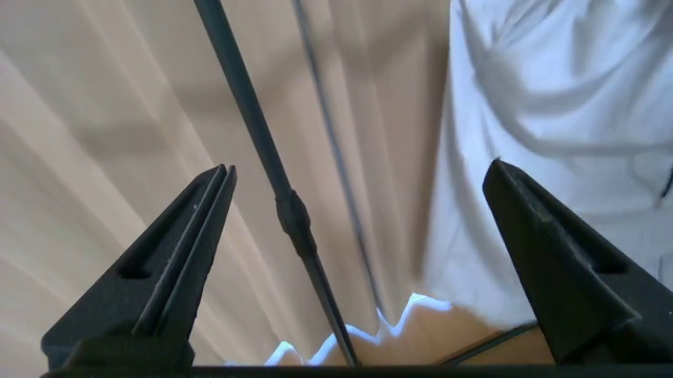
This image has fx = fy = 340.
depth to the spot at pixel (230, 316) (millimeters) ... 850
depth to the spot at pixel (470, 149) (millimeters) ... 544
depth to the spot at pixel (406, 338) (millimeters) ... 1007
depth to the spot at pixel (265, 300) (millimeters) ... 848
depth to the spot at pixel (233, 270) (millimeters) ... 785
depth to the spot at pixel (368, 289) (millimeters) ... 876
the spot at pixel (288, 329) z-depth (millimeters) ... 894
